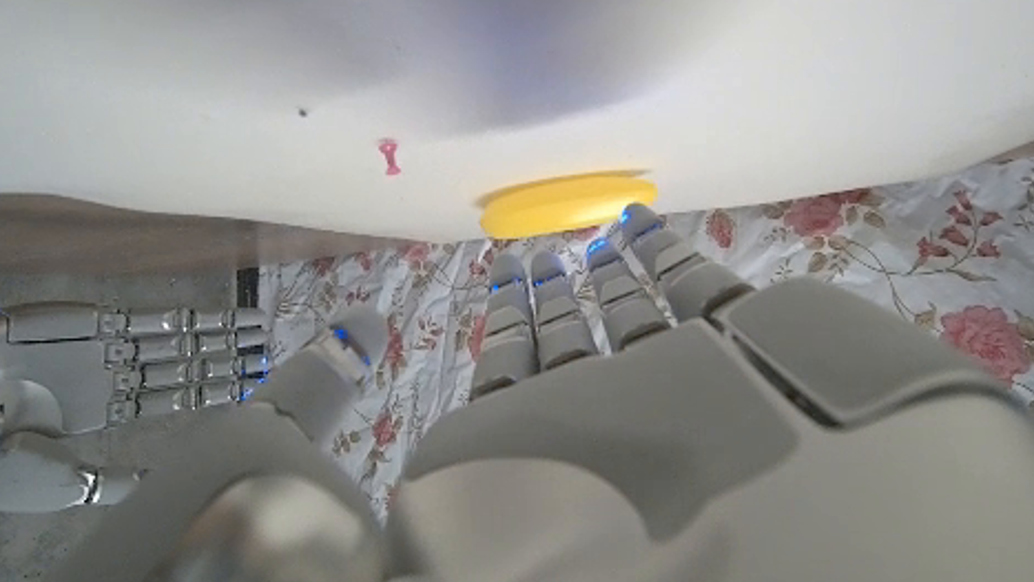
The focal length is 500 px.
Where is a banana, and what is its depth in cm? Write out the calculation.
Pixel: (565, 202)
Edges: (481, 217), (656, 188)
Span in the image = sqrt((656 - 481)**2 + (217 - 188)**2) = 177 px
Real span ~ 13.5 cm
Depth = focal length * real span / span in the image = 500 * 13.5 / 177 = 38.1 cm
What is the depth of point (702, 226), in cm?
63.8
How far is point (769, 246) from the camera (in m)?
0.603
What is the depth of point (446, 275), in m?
0.783
